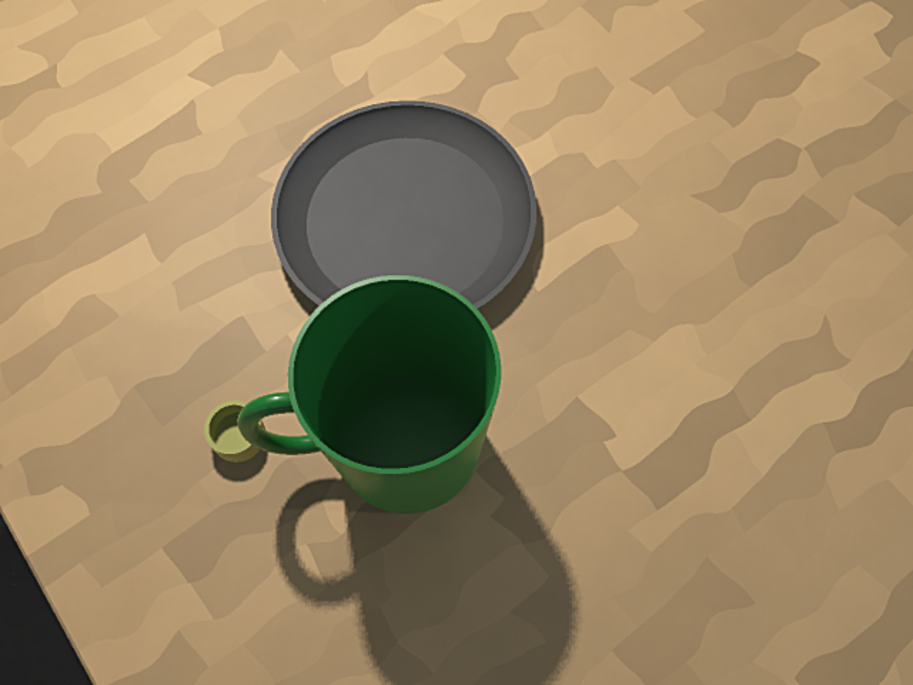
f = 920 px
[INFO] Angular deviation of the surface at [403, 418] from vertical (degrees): 90 degrees
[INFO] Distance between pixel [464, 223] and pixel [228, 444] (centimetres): 19.2 centimetres
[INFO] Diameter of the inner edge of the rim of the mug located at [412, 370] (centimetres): 9.1 centimetres
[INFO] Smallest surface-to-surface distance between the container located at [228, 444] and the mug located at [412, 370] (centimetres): 2.0 centimetres
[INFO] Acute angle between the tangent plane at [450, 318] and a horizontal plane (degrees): 86 degrees
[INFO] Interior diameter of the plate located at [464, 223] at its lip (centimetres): 15.3 centimetres
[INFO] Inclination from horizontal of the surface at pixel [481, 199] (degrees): 0 degrees
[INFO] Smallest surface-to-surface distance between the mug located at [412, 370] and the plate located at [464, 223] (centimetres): 2.1 centimetres
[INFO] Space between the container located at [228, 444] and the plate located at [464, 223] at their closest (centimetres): 6.9 centimetres
